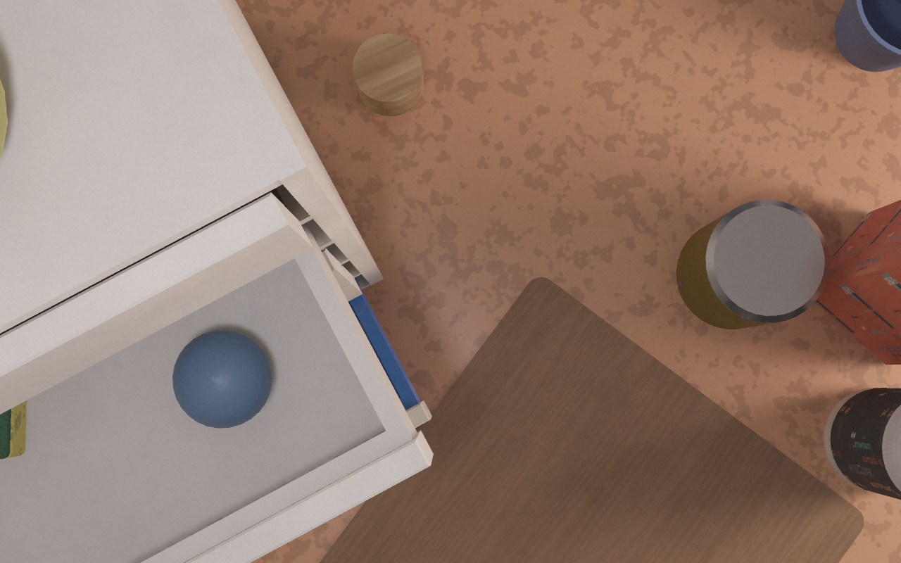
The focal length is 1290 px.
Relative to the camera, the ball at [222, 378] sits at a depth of 54 cm.
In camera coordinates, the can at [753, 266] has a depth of 77 cm.
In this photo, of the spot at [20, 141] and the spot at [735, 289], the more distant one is the spot at [735, 289].
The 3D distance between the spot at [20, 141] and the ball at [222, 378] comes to 16 cm.
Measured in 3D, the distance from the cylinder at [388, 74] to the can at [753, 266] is 26 cm.
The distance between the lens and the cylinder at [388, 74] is 84 cm.
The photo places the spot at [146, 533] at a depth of 58 cm.
